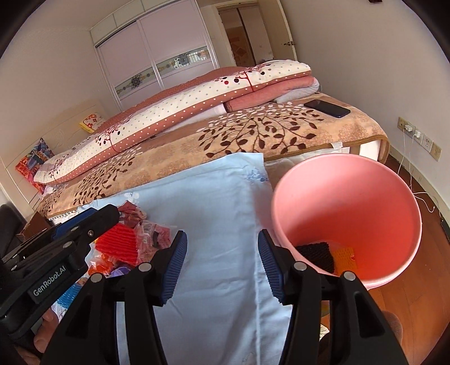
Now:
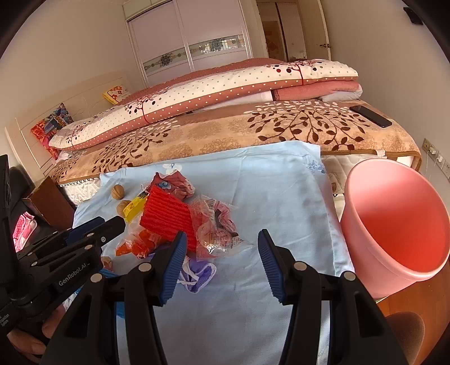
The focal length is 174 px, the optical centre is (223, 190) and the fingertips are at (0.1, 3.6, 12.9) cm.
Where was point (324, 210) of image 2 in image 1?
[253, 220]
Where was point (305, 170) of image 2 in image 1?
[241, 182]
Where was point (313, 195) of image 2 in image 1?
[243, 207]
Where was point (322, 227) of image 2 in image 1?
[248, 238]
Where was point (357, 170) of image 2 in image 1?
[293, 172]
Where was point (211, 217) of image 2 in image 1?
[144, 239]
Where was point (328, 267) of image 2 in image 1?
[250, 278]
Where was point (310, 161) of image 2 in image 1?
[250, 171]
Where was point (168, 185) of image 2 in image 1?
[122, 214]
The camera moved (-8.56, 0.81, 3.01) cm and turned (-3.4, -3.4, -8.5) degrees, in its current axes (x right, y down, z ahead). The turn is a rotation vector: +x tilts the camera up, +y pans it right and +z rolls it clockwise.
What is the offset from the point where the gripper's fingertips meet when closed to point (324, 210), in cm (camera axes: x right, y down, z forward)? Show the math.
Match in image 1: (253, 220)
Lens distortion: too large to triangulate
Depth by eye ≈ 20.1 cm
Right of the camera ≈ 13.4 cm
Down from the camera ≈ 2.6 cm
Offset = (right, down, depth) - fingertips = (13.4, 2.6, 20.1) - (0.1, 3.6, 12.9) = (13.3, -1.0, 7.2) cm
If I closed now, would that point be between the fingertips? no
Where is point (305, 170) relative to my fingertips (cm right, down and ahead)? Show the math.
Match in image 1: (241, 182)
Lens distortion: too large to triangulate
Depth by eye ≈ 27.1 cm
Right of the camera ≈ 13.9 cm
Down from the camera ≈ -3.5 cm
Offset = (right, down, depth) - fingertips = (13.9, -3.5, 27.1) - (0.1, 3.6, 12.9) = (13.8, -7.1, 14.2) cm
If I closed now, would that point be between the fingertips? no
